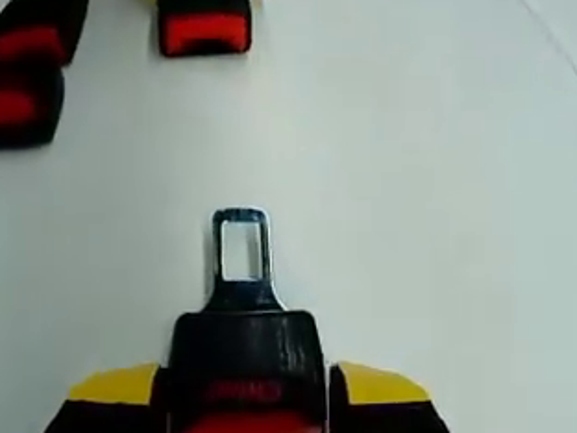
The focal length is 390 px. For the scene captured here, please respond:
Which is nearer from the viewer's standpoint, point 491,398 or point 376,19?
point 491,398

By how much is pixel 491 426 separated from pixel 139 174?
0.637 feet

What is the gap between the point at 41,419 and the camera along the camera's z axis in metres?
0.111

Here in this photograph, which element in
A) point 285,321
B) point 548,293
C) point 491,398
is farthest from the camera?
point 548,293

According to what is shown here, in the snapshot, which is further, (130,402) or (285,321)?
(285,321)

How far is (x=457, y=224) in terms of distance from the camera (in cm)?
18.0

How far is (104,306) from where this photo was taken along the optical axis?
0.445ft

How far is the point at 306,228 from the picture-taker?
16.5cm

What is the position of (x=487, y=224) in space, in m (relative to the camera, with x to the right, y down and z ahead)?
(0.103, 0.005, 0.183)

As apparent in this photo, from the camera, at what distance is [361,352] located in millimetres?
146

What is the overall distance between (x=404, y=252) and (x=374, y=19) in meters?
0.171

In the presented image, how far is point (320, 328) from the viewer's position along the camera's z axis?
0.147 m

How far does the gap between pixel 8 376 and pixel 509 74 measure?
13.83 inches

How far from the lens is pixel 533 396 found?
0.483 feet

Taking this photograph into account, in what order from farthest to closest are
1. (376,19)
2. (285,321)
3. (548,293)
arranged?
(376,19) > (548,293) > (285,321)

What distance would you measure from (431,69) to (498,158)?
0.071m

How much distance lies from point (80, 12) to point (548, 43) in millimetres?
404

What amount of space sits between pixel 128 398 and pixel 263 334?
0.160ft

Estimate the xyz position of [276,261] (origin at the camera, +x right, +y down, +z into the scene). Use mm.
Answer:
(-5, 18, 156)

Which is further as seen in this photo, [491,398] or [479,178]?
[479,178]

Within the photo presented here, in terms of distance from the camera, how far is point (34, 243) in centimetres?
14.0

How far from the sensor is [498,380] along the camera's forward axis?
0.149 metres

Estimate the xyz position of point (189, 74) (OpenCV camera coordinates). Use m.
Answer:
(-0.051, -0.076, 0.194)
